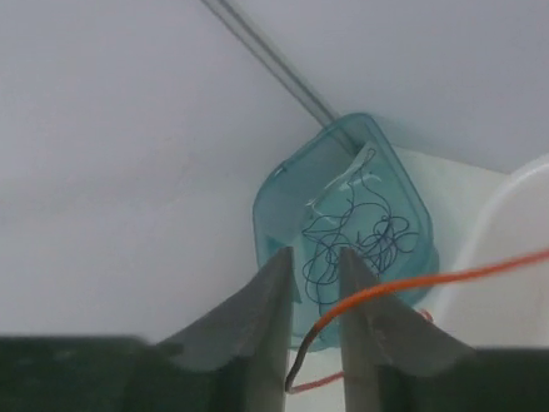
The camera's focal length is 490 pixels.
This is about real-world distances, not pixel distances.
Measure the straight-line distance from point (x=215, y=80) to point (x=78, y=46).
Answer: Around 19.7 centimetres
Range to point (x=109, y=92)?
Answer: Around 70.5 centimetres
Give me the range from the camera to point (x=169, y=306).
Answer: Around 83.5 centimetres
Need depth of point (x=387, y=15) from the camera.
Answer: Around 48.9 centimetres
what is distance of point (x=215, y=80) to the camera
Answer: Around 76.8 centimetres
